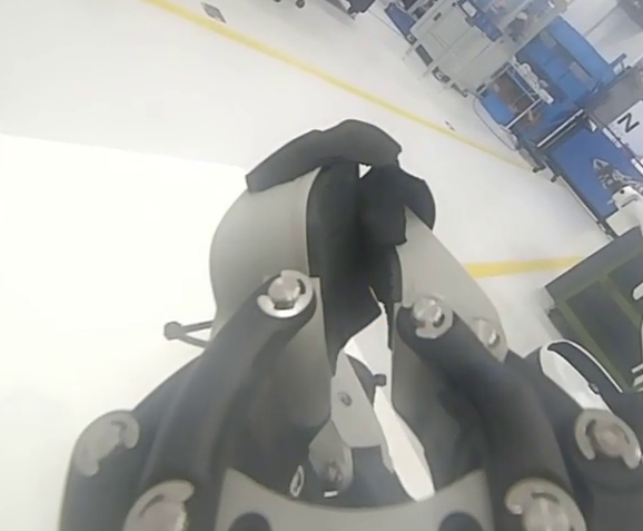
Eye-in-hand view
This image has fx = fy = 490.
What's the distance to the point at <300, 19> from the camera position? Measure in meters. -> 3.42
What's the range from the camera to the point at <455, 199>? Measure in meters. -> 3.43
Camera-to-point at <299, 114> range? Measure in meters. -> 2.49
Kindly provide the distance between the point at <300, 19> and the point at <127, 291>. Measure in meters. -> 3.51
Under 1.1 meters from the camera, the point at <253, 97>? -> no
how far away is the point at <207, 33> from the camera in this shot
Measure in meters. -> 2.31
